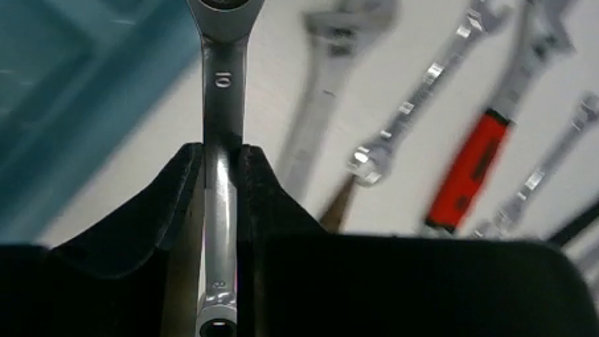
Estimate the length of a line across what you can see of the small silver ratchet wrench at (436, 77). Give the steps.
Real size ≈ 16.7 cm
Opposite edges: (358, 182), (489, 7)
Apparent size = √((489 − 358)² + (182 − 7)²) = 219 px
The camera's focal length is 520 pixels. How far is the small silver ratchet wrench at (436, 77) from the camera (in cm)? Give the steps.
Depth = focal length × real size ÷ apparent size = 520 × 16.7 ÷ 219 = 39.7 cm
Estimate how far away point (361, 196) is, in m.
0.40
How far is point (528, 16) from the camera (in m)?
0.40
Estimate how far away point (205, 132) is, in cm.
14.4
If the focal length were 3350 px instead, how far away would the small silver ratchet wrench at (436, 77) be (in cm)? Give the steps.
Depth = focal length × real size ÷ apparent size = 3350 × 16.7 ÷ 219 = 255.5 cm
